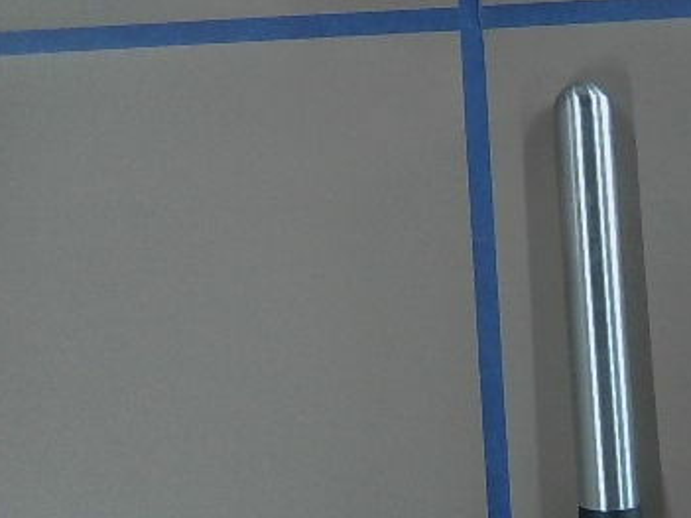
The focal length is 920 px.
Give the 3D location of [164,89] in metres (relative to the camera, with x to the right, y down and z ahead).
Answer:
(-0.075, -0.071, 0.397)

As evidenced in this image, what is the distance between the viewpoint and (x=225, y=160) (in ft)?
1.293

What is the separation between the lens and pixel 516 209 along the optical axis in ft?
1.253

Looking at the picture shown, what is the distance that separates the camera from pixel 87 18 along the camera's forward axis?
0.400m

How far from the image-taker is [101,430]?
398 mm

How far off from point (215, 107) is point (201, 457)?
0.148 meters

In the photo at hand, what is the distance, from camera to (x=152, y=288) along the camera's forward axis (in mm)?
397

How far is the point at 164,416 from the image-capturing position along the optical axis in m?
0.396

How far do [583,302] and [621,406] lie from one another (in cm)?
4.5

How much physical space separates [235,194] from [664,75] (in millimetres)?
188

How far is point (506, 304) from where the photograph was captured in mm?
382

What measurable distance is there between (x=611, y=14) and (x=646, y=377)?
0.154 meters

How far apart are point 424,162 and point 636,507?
0.547ft

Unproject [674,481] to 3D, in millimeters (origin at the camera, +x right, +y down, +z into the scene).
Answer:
(139, 95, 375)

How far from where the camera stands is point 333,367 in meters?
0.389

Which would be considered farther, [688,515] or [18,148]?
[18,148]

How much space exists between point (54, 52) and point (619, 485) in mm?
294

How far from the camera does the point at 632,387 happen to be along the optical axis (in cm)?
37.7

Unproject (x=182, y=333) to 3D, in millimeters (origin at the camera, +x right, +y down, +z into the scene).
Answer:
(-68, 32, 395)

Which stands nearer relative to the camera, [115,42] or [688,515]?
[688,515]
